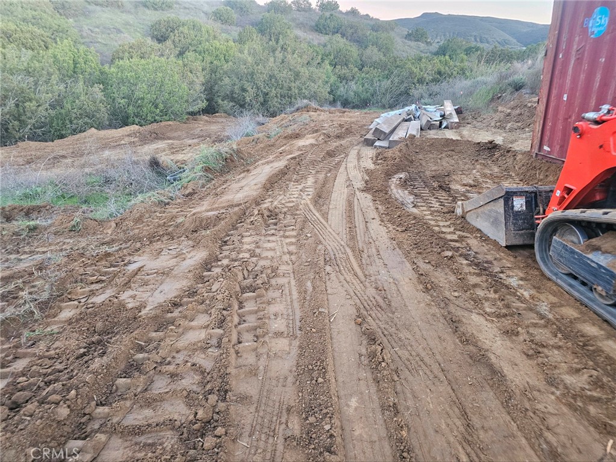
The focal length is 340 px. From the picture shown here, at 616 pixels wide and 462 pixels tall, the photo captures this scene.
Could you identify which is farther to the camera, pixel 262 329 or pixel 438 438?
pixel 262 329

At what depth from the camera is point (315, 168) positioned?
25.0 feet

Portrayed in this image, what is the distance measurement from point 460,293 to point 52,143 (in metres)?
13.8

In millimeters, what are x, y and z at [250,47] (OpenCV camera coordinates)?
(-3610, -11589, 21609)

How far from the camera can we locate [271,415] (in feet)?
7.20

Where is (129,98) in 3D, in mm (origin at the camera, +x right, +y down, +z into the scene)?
(-7839, -5827, 15062)

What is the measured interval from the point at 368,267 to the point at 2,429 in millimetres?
3204

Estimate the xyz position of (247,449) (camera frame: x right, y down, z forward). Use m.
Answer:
(-0.36, 1.28, 2.01)

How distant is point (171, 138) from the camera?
13797mm

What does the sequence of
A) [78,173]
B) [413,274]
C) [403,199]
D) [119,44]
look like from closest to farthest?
[413,274], [403,199], [78,173], [119,44]

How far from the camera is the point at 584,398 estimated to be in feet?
7.18

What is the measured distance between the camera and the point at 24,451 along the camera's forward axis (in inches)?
78.0

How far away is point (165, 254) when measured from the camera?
438 cm

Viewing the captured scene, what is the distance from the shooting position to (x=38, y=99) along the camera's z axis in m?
12.0

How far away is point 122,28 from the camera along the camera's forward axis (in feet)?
88.3

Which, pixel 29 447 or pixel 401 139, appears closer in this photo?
pixel 29 447

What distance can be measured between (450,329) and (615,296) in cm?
129

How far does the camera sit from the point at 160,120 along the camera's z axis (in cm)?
1573

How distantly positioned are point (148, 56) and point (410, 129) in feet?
55.8

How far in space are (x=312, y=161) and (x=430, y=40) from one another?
53297mm

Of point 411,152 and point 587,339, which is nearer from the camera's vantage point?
point 587,339

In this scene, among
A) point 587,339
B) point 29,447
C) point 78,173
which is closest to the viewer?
point 29,447

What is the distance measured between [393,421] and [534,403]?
0.92m
